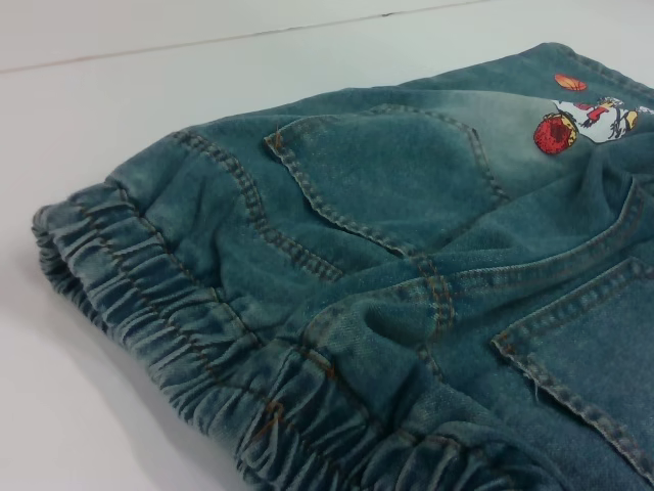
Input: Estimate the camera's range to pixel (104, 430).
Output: 21.4 cm
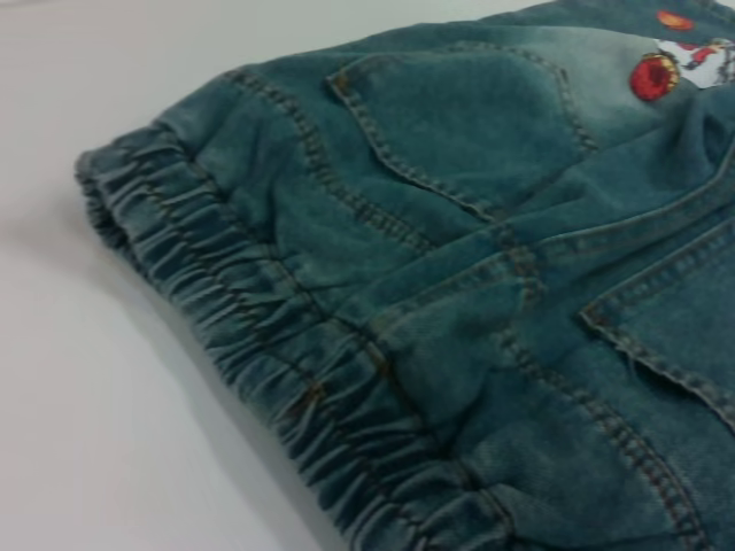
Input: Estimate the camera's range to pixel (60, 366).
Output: 22.7 cm
